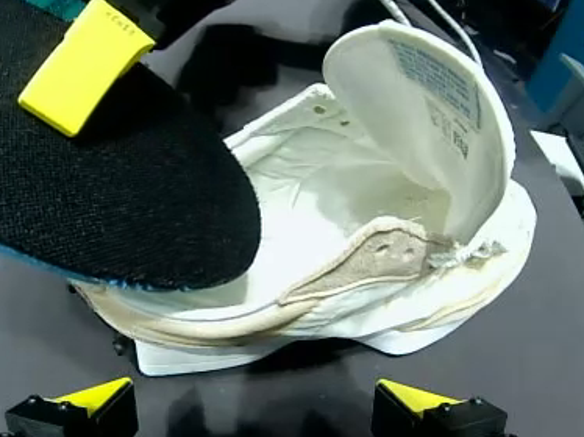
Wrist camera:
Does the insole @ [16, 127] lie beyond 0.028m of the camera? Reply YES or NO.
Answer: YES
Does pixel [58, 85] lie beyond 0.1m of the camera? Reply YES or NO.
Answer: NO
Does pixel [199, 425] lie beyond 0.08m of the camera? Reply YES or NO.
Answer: YES
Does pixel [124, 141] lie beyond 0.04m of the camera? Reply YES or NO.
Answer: YES
